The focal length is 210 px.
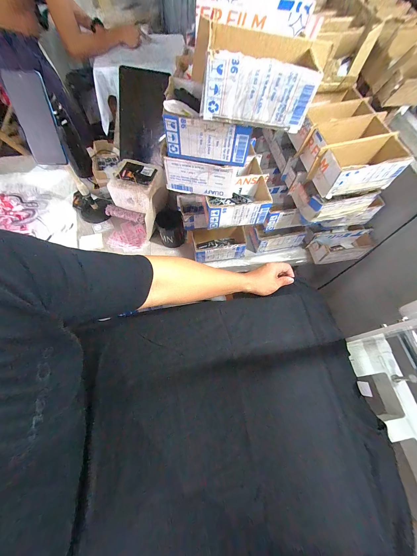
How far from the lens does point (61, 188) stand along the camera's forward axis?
804mm

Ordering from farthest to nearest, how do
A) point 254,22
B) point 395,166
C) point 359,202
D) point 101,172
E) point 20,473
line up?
point 101,172
point 359,202
point 395,166
point 254,22
point 20,473

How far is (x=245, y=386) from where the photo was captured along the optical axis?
41.8cm

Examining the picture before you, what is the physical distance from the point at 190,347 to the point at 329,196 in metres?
0.45

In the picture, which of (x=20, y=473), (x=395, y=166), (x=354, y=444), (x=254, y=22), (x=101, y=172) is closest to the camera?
(x=20, y=473)

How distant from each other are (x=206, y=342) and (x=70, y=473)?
29.3 centimetres

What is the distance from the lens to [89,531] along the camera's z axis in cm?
30.7

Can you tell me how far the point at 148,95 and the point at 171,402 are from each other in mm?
1075

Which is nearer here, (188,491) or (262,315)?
(188,491)

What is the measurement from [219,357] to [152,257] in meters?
0.24

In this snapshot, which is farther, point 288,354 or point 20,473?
point 288,354

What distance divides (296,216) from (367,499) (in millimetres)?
598

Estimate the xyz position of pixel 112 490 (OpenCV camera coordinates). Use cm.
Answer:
(-15.2, 33.6, 33.6)

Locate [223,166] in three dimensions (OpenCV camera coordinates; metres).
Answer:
(0.030, -0.216, 0.411)

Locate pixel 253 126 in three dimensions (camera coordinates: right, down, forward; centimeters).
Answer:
(7.0, -23.8, 33.4)

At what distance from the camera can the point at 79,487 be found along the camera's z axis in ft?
1.07

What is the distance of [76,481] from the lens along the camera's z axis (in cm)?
32.9

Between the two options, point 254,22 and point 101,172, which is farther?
point 101,172

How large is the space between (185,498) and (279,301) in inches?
15.51

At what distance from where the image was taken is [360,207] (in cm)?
52.4

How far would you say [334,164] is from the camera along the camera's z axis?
441mm

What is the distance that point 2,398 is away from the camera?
17.5cm

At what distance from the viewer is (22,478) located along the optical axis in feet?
0.98
